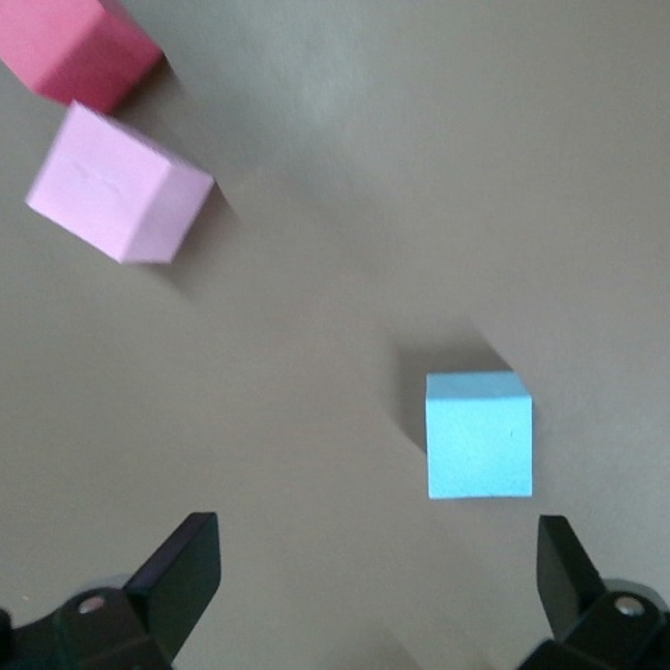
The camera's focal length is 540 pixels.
Q: Looking at the image, is the pink cube at (119, 184) situated on the gripper's left or right?
A: left
Q: What's the distance from my viewpoint to the pink cube at (119, 184)?
A: roughly 29.1 centimetres
